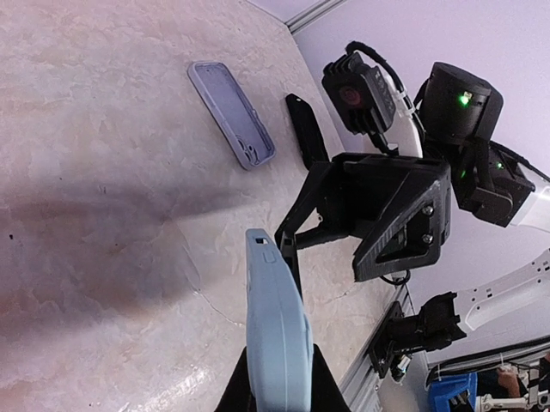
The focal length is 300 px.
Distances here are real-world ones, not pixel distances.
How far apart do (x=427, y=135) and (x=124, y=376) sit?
313mm

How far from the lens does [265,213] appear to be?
0.359m

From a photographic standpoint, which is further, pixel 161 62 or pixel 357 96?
pixel 161 62

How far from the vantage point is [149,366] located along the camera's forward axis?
0.188m

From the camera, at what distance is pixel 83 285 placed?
0.566 ft

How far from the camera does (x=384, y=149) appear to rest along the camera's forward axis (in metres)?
0.213

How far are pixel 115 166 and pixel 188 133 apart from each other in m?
0.098

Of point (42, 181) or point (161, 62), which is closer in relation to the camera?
point (42, 181)

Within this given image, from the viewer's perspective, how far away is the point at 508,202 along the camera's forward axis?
0.693 feet

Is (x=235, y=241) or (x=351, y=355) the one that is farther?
(x=351, y=355)

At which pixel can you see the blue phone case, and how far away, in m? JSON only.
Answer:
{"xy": [277, 326], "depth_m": 0.059}

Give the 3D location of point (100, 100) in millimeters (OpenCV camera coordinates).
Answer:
(-154, -93, 225)

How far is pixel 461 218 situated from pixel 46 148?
743 mm

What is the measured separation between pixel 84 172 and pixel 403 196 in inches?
8.76

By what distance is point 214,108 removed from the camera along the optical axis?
0.333m

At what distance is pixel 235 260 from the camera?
294 millimetres

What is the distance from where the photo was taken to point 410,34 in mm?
600

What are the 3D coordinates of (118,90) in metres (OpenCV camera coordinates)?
(-0.147, -0.108, 0.243)
